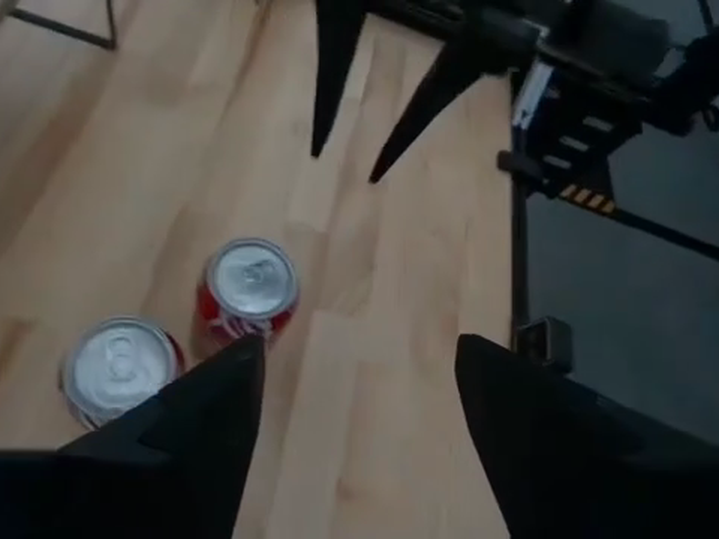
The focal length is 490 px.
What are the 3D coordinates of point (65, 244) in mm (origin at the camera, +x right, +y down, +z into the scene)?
(-241, -20, 375)

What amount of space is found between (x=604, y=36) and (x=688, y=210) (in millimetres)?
2408

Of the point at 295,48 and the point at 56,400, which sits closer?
the point at 56,400

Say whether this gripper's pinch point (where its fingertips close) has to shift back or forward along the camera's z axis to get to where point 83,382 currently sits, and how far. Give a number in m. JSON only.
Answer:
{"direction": "forward", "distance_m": 0.119}

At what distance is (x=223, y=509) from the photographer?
0.247 feet

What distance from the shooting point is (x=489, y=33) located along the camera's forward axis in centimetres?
18.7

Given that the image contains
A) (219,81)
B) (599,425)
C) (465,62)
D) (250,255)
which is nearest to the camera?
(599,425)

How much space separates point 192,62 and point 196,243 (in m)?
0.221

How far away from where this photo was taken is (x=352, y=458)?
0.380m

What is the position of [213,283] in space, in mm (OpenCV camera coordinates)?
(-85, 8, 276)

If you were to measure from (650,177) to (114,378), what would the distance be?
245.6 cm

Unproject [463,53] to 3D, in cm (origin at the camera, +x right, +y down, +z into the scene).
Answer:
(4.0, -8.5, 19.5)

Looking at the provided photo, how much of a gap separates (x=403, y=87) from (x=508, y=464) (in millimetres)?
573

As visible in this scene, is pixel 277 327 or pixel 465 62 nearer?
pixel 465 62

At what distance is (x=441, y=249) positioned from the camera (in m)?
0.506

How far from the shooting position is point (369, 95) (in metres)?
0.573

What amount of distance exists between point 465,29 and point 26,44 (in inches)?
18.26

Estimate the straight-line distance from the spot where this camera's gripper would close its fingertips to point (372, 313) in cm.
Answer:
33.6

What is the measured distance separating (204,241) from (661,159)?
244.5 centimetres

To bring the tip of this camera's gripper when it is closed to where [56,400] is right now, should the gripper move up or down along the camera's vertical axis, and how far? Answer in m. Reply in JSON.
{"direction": "down", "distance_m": 0.073}

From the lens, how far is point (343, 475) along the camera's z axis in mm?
373

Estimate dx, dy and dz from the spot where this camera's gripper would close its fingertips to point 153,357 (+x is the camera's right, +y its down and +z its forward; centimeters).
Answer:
(-11.0, 2.6, 13.7)

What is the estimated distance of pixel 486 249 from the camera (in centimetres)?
52.6

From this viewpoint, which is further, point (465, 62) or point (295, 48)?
point (295, 48)

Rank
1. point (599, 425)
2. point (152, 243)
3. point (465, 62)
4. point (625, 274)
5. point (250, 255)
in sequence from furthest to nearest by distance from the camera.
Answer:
point (625, 274)
point (152, 243)
point (250, 255)
point (465, 62)
point (599, 425)

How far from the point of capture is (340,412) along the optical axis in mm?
394

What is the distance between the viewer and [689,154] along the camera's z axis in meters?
2.395
